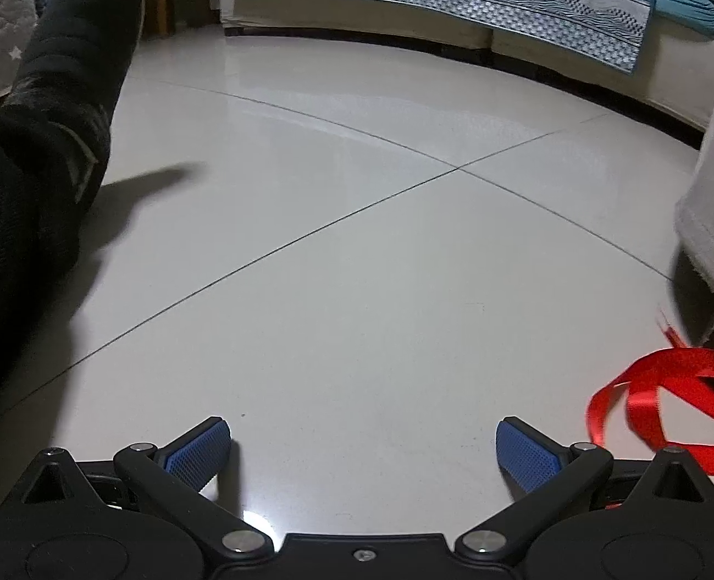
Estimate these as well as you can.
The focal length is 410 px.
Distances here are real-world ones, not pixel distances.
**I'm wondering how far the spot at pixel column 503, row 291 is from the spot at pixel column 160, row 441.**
7.2 inches

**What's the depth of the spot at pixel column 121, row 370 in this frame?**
6.6 inches

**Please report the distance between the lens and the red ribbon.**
5.9 inches

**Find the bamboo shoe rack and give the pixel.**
I don't see a bamboo shoe rack.

